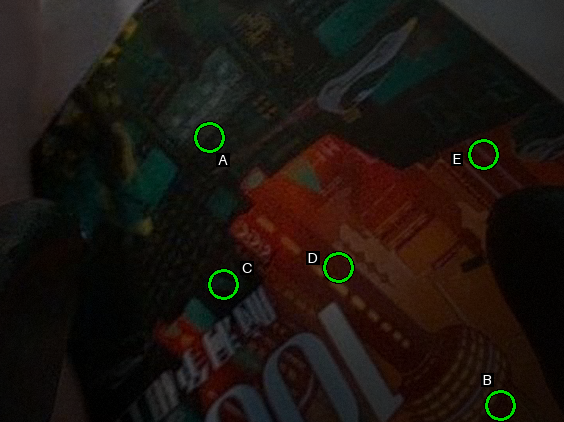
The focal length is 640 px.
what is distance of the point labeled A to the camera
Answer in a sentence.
Measured from the camera, the point labeled A is 0.179 metres away.
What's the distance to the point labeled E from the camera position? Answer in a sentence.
Measured from the camera, the point labeled E is 0.131 metres away.
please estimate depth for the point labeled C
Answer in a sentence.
The point labeled C has a depth from the camera of 0.161 metres.
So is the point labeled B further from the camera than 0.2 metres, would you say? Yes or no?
No.
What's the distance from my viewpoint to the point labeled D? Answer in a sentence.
In this image, the depth of the point labeled D is roughly 0.143 metres.
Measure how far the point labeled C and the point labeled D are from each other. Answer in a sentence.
As the crow flies, the point labeled C to the point labeled D is 0.033 metres.
